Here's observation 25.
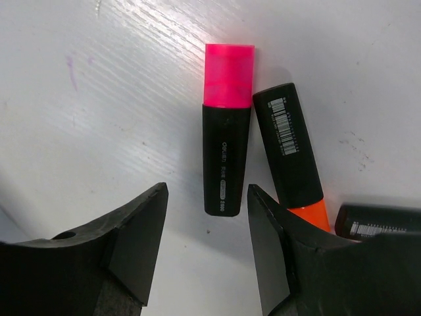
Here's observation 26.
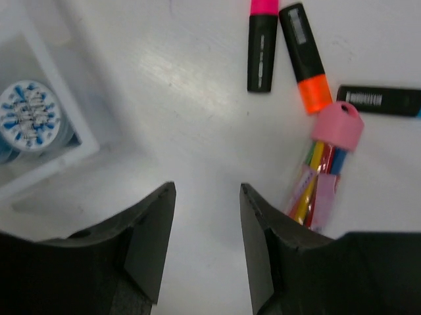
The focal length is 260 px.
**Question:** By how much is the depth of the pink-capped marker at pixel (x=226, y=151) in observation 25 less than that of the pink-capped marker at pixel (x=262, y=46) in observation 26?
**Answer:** 98 millimetres

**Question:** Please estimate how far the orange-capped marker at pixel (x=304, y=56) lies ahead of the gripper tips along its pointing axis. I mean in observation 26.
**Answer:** 151 millimetres

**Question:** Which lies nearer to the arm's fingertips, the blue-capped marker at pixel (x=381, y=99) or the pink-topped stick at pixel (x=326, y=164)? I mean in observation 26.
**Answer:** the pink-topped stick

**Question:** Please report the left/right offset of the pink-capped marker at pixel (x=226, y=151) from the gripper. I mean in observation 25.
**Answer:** 12 millimetres right

